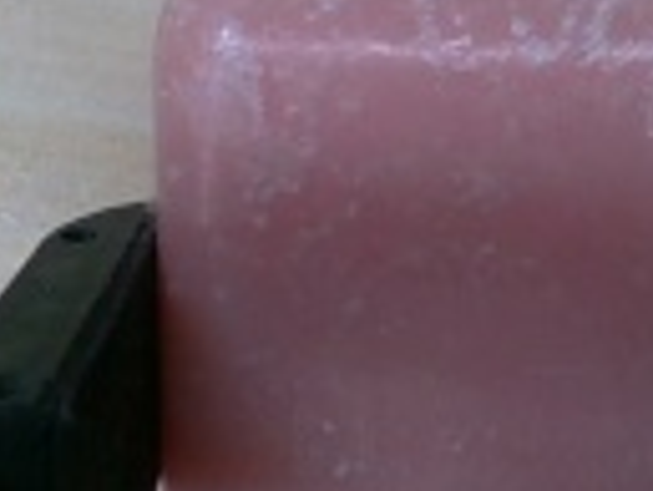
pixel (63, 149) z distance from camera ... 12.1 centimetres.
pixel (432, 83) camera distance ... 7.5 centimetres.
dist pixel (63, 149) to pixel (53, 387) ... 5.7 centimetres.
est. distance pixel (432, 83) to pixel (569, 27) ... 1.0 centimetres.
